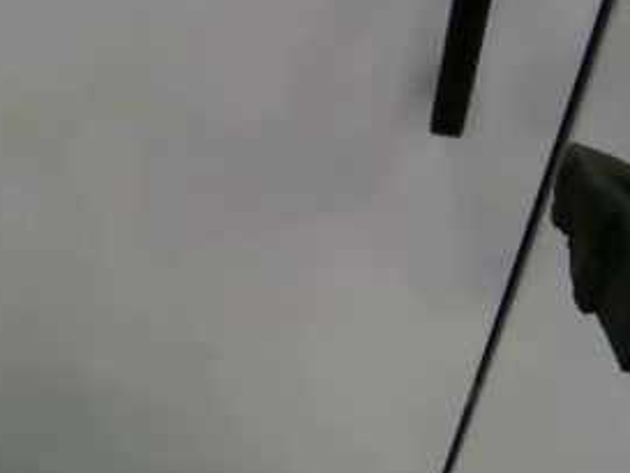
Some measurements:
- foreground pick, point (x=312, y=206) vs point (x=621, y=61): point (x=621, y=61)
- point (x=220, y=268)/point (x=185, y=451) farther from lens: point (x=185, y=451)
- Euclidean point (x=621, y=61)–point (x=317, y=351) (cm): 19.1
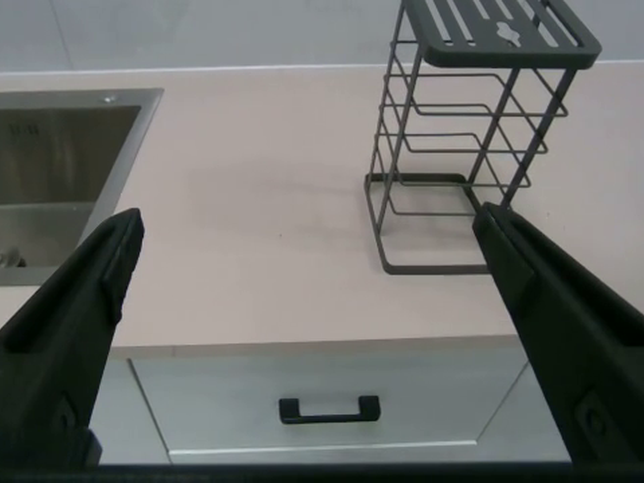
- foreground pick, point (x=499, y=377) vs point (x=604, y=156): point (x=499, y=377)
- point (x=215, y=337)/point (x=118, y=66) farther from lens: point (x=118, y=66)
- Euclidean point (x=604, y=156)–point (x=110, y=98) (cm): 69.0
